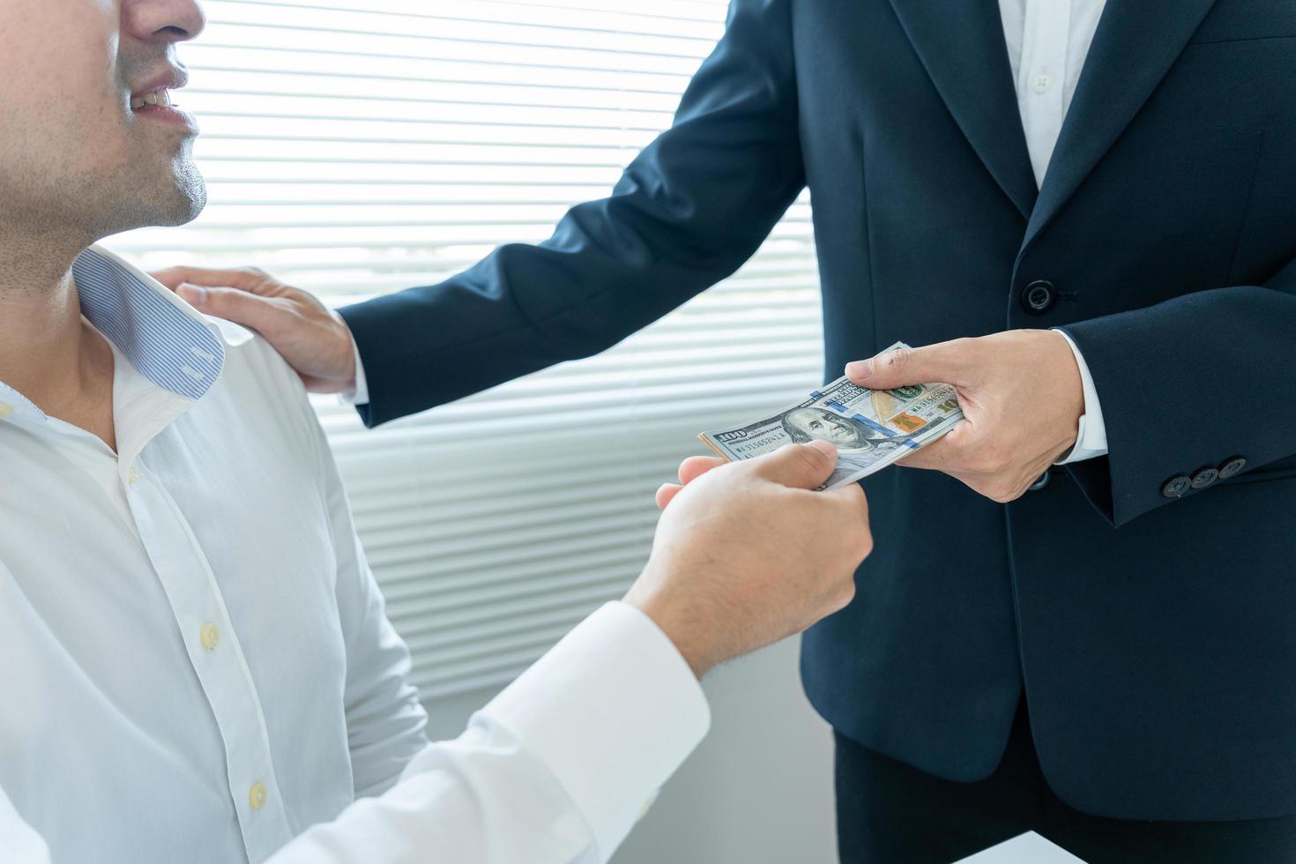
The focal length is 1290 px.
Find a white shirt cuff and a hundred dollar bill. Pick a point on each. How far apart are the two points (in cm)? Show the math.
White shirt cuff: at (1091, 416), depth ≈ 68.1 cm
Hundred dollar bill: at (849, 425), depth ≈ 73.0 cm
Gap in the image plane ≈ 12.0 cm
Depth gap = 73.0 - 68.1 = 4.9 cm
Distance = sqrt(gap in the image plane^2 + depth gap^2) = sqrt(12.0^2 + 4.9^2) = 13.0 cm
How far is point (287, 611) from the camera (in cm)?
69.4
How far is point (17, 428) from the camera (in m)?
0.62
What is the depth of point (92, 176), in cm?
64.9
